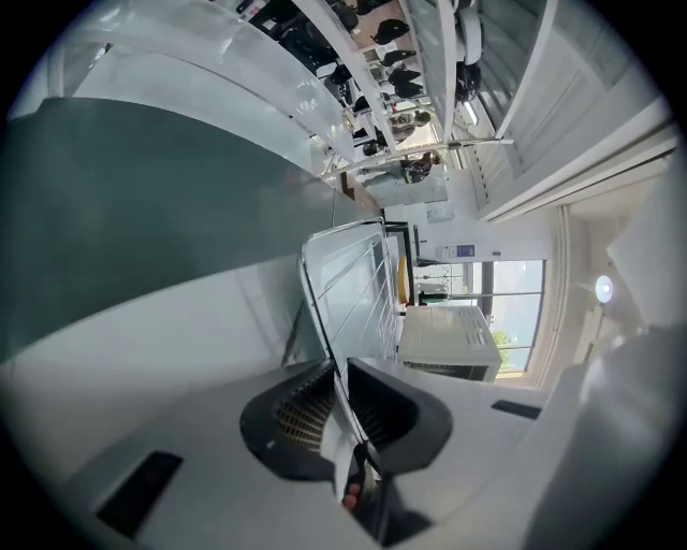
[request] In this picture, how far from the camera is the spot at x=462, y=210?
A) 5.4 ft
B) 10.6 ft
C) 2.8 ft
D) 20.7 ft
[reply] B)
[request] how about the spot at x=292, y=139, is it farther than 2.7 ft from the camera
A) Yes
B) No
[reply] A)
[request] need distance the spot at x=341, y=139 to the spot at x=292, y=139
A) 0.8 ft
B) 1.8 ft
[reply] B)
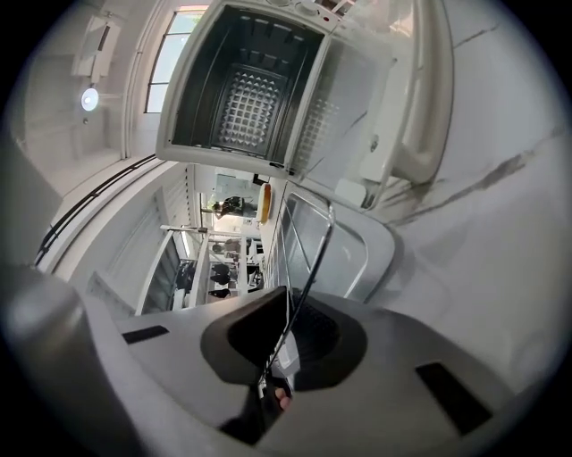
[request] In this picture, how far from the camera is the spot at x=314, y=100?
A) 0.6 ft
B) 0.9 ft
C) 1.4 ft
[reply] A)
[request] how about the spot at x=200, y=297, is it farther than 2.2 ft from the camera
A) Yes
B) No
[reply] A)
[request] need distance the spot at x=200, y=297 to the spot at x=389, y=288
A) 2.2 ft
B) 1.0 ft
C) 4.9 ft
[reply] C)
